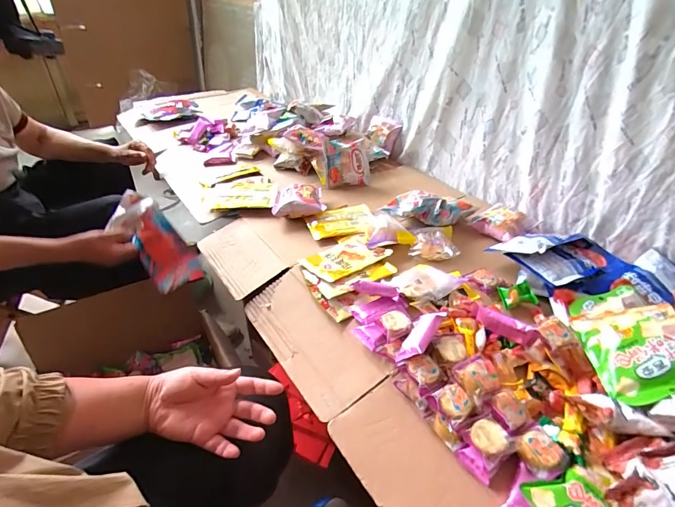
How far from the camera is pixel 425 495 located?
44.0 cm

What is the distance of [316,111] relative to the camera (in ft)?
3.577

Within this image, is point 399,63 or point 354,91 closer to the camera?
point 399,63

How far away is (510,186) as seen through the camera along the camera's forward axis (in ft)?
2.850

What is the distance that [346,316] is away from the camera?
0.619 metres

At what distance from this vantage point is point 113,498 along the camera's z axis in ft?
0.990

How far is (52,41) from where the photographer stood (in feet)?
2.384

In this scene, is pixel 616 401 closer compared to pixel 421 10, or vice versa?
pixel 616 401

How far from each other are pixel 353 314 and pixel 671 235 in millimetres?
563

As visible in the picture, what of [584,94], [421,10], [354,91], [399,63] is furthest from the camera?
[354,91]

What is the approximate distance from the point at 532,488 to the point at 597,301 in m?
0.338

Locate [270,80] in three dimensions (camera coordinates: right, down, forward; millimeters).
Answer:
(-294, -758, 1645)

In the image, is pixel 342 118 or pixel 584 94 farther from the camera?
pixel 342 118

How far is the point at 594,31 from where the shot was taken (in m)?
0.648

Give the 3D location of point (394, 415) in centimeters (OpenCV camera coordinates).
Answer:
(7.7, 21.8, 50.6)

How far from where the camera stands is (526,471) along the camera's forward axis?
44.2 cm

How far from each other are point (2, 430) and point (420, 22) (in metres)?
1.077

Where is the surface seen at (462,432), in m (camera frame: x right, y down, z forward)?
(0.156, 0.222, 0.468)

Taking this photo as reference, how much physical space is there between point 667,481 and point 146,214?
3.003 ft

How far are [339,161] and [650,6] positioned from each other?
2.033ft

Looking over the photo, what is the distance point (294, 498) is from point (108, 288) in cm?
62.0

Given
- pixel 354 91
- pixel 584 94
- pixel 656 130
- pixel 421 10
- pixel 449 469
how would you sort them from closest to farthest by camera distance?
pixel 449 469 → pixel 656 130 → pixel 584 94 → pixel 421 10 → pixel 354 91

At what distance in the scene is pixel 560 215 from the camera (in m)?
0.789
